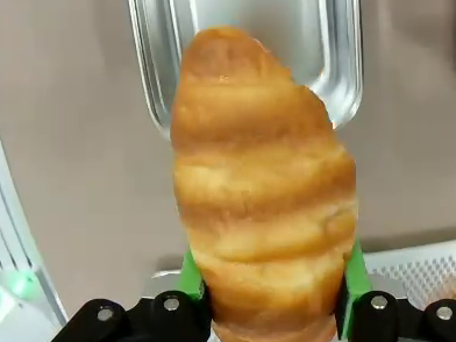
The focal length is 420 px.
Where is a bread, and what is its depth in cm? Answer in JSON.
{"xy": [265, 173], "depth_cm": 10.4}
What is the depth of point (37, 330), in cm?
50.2
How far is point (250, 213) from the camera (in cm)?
10.3
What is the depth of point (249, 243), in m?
0.103
